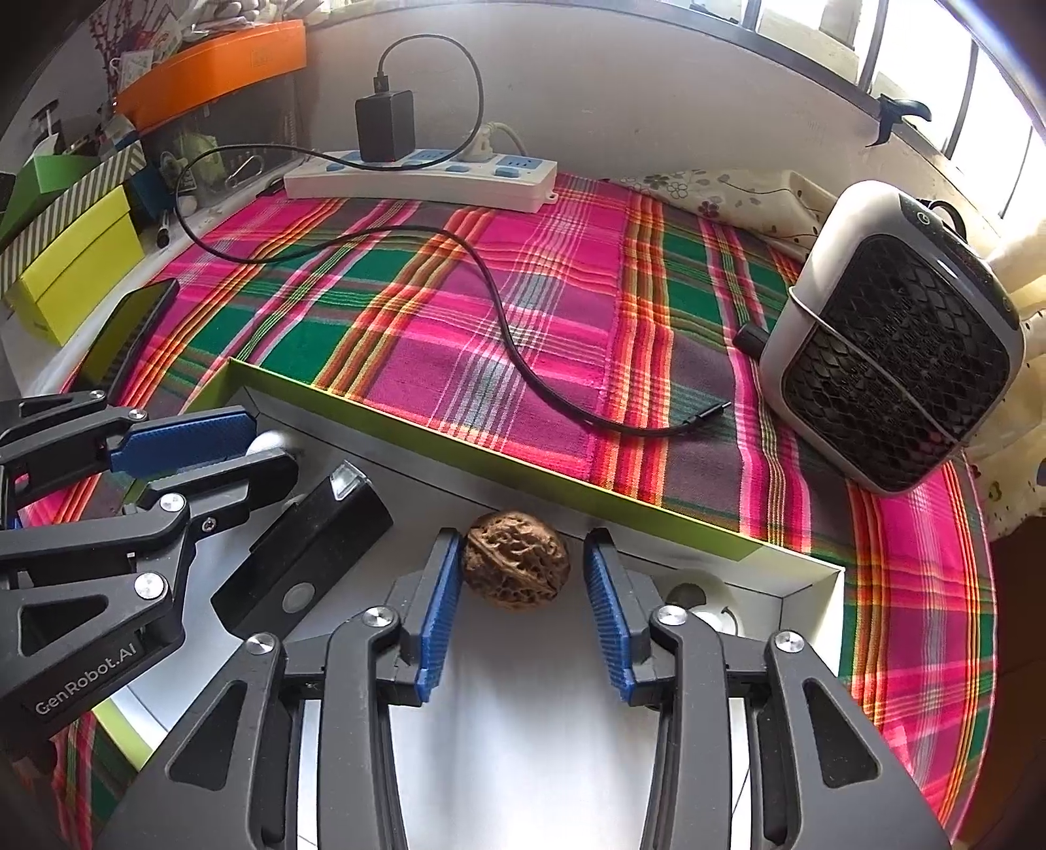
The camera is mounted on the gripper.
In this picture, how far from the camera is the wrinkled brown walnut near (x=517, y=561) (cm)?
10.1 centimeters
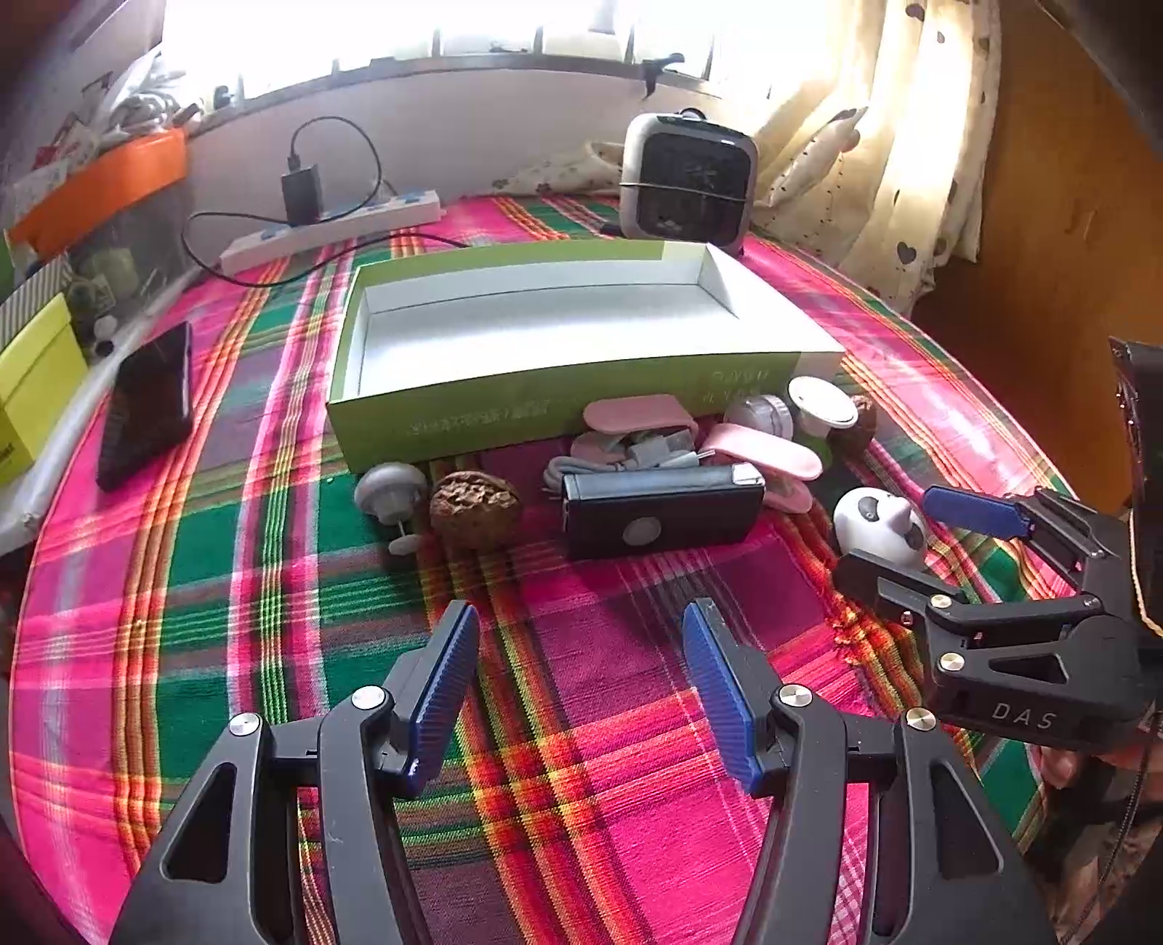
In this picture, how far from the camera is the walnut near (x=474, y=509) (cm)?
13.2 centimeters
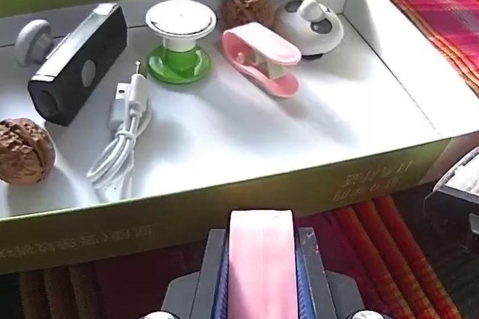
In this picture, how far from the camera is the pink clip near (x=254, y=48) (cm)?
20.1 centimeters
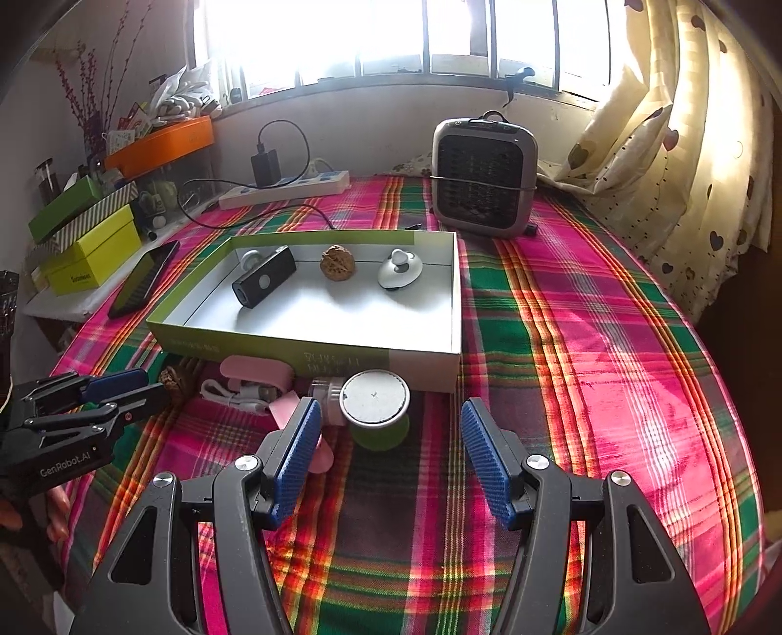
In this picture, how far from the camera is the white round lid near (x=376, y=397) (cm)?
14.1 centimeters
